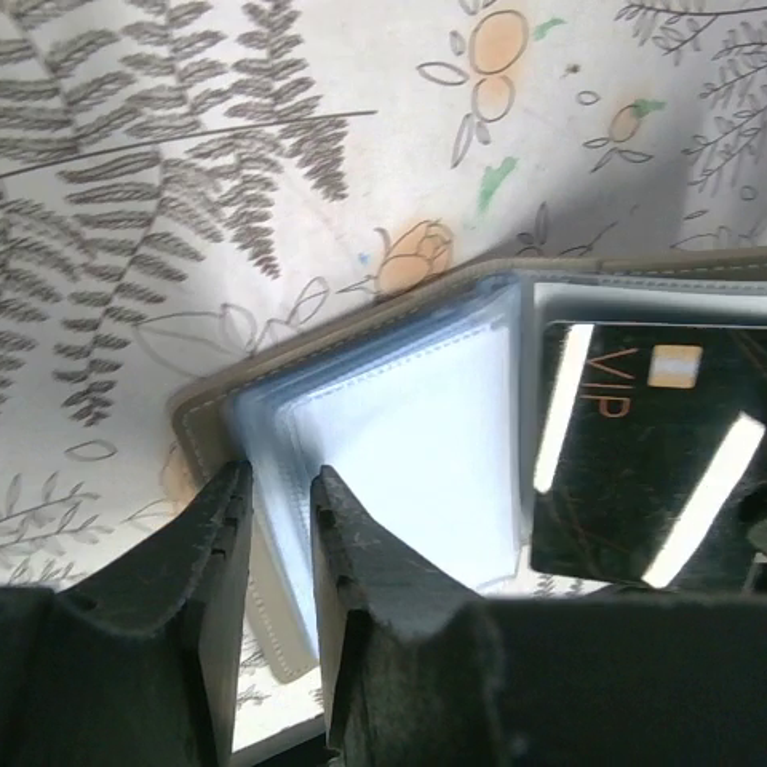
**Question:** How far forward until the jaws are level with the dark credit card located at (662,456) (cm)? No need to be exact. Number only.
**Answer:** 1

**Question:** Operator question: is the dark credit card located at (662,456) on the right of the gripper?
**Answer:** yes

